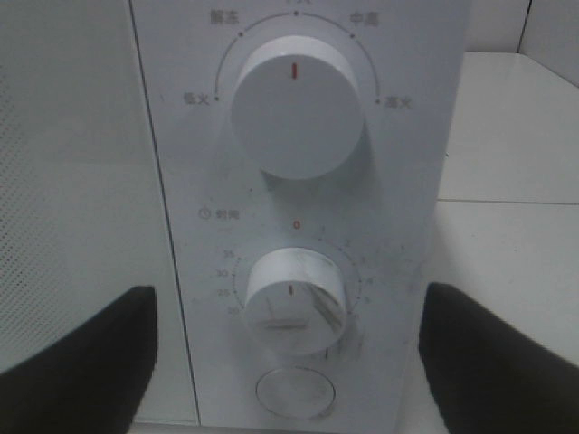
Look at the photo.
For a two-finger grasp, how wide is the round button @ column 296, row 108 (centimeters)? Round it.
Roughly 3 centimeters.
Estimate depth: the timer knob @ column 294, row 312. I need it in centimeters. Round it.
Roughly 16 centimeters.
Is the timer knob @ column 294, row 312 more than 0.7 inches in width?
Yes.
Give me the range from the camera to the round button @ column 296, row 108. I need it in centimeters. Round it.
Roughly 12 centimeters.
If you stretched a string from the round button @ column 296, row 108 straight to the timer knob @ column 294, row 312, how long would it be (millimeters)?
Roughly 73 millimeters.
